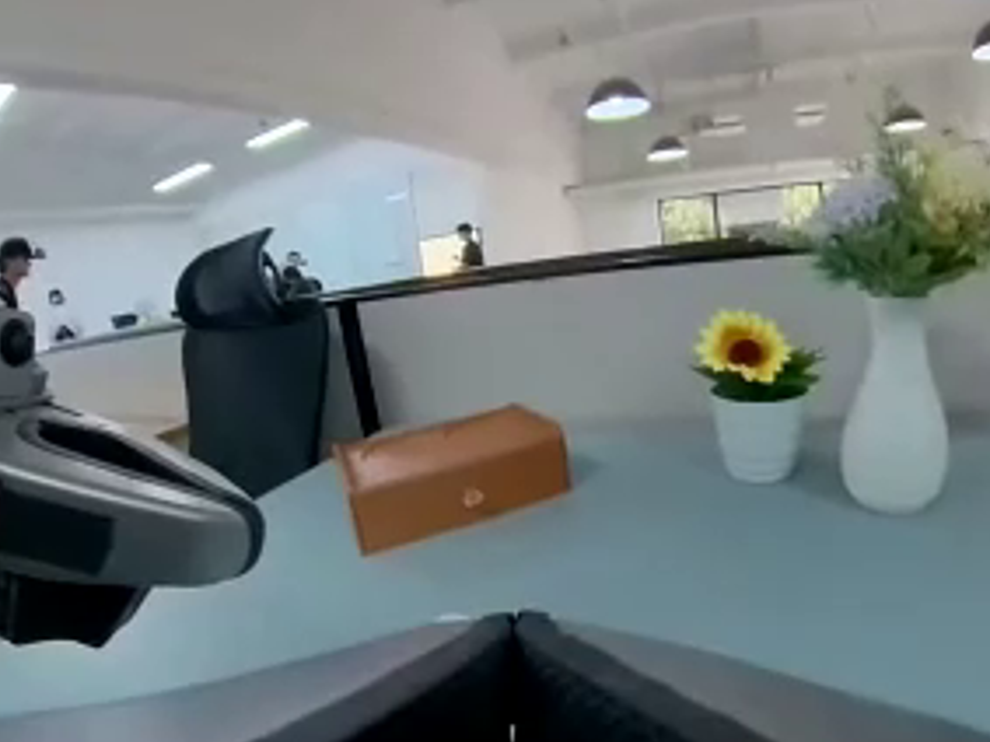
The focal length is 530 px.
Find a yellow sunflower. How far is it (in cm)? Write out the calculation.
Position in the image: (739, 344)
Opposite edges: (700, 335), (788, 355)
Size in pixels = √((788 − 700)² + (355 − 335)²) = 90 px
Actual size ≈ 9.3 cm
Distance = focal length × actual size / size in pixels = 530 × 9.3 / 90 = 54.8 cm
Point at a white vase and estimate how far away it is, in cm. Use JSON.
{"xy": [893, 432], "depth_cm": 41.4}
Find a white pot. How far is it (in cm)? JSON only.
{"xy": [760, 435], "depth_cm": 51.8}
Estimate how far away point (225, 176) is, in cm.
511.4
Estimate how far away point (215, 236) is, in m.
5.344
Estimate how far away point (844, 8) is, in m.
3.937
